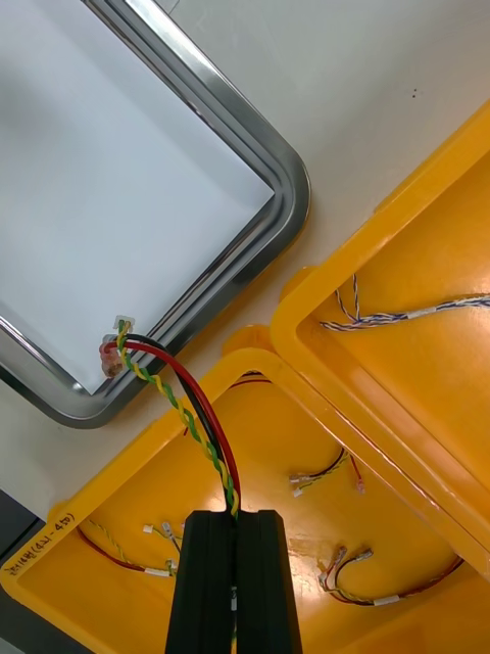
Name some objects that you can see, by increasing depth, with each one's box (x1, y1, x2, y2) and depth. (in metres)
1. silver metal tray: [0, 0, 309, 428]; 0.222 m
2. white paper sheet: [0, 0, 273, 392]; 0.276 m
3. blue white twisted cable: [321, 274, 490, 331]; 0.278 m
4. yellow plastic bin: [272, 104, 490, 578]; 0.308 m
5. yellow plastic bin: [0, 347, 490, 654]; 0.327 m

